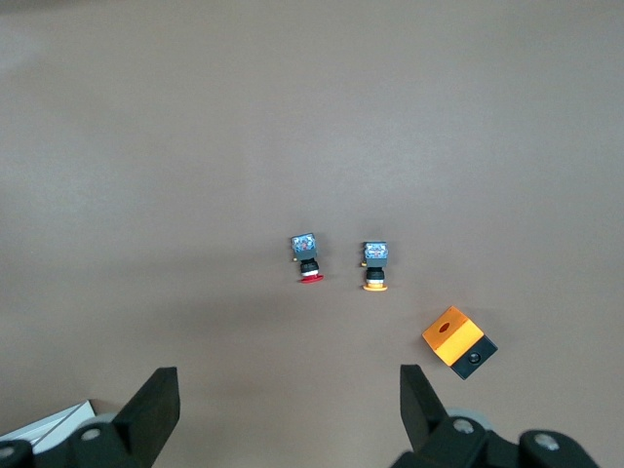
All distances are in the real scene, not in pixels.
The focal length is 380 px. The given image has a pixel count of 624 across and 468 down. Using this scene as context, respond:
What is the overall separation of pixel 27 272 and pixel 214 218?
0.337 meters

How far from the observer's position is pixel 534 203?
0.603 m

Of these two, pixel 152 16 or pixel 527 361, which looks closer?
pixel 152 16

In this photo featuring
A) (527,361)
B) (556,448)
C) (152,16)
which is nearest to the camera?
(556,448)

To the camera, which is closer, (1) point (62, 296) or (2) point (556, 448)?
(2) point (556, 448)

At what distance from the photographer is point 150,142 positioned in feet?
1.993

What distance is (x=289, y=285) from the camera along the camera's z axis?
24.69 inches

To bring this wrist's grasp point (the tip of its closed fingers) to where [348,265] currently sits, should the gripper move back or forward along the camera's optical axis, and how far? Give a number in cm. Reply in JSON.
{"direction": "forward", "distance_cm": 45.8}

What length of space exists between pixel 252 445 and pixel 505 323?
48.5 centimetres

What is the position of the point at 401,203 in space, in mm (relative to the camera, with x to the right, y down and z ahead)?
(140, -52, 609)

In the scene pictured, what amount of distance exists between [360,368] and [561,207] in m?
0.421

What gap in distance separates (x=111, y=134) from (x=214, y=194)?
0.192 meters

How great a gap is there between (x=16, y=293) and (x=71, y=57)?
407 mm

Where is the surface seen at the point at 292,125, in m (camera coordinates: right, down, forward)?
(-0.034, -0.175, 0.599)

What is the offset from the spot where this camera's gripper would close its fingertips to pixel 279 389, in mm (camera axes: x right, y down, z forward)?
(-49, 205, 484)

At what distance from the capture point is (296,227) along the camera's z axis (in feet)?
2.024

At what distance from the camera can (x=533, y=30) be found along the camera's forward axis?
575mm

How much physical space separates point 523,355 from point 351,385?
294 mm

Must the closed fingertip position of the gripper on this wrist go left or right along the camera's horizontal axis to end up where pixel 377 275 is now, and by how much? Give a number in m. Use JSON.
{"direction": "right", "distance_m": 0.111}

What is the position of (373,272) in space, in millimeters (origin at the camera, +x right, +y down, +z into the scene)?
(94, 58, 597)

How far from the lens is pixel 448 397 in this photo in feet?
2.106

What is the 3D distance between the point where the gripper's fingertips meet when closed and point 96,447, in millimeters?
81

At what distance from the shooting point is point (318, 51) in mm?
585

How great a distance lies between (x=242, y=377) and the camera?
2.121 feet

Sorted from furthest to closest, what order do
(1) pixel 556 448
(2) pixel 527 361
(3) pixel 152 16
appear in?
(2) pixel 527 361 → (3) pixel 152 16 → (1) pixel 556 448

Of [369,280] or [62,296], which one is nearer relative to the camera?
[369,280]

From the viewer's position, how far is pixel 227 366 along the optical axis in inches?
25.38
